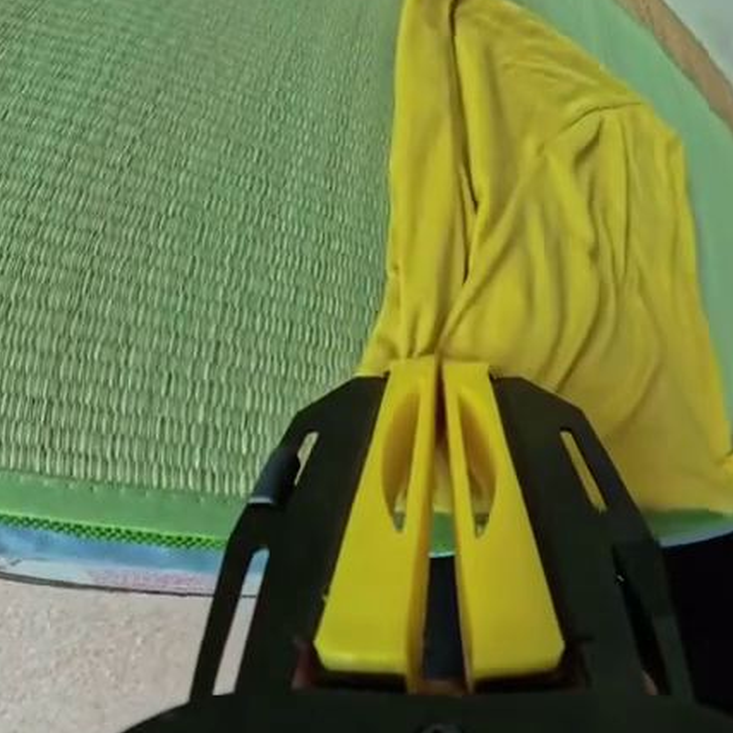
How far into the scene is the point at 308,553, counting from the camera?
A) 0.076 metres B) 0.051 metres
A
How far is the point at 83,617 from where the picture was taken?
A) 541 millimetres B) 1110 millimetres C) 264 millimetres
A
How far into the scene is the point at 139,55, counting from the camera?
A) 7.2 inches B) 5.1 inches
A
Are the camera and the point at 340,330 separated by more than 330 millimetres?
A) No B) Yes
A
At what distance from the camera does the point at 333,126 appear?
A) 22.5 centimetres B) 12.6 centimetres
A
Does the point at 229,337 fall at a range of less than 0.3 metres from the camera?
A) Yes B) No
A
